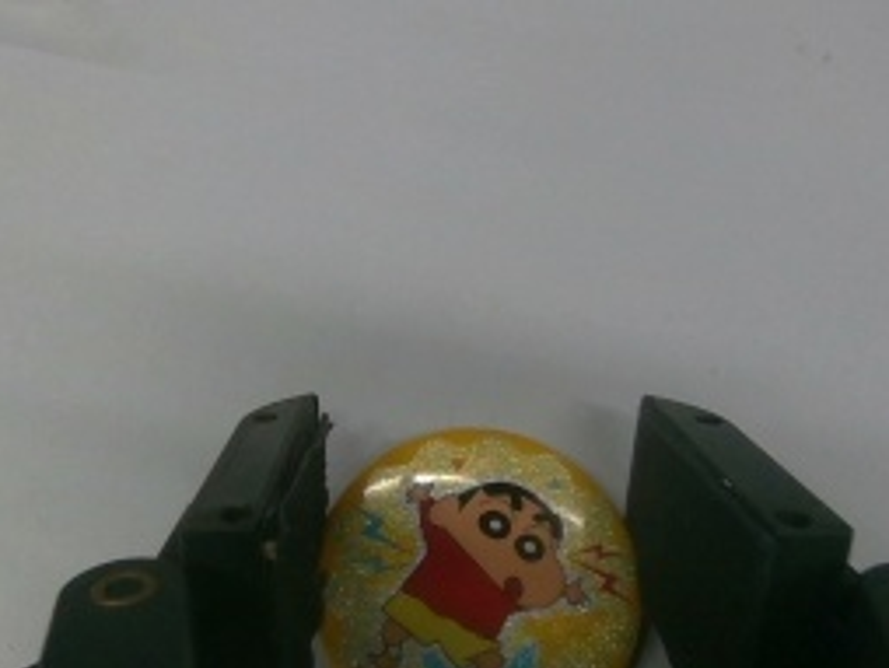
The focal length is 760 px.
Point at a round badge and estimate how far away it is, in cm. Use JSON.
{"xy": [477, 557], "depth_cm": 8.7}
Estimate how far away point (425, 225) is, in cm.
13.7
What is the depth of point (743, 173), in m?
0.14
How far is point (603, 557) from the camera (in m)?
0.09
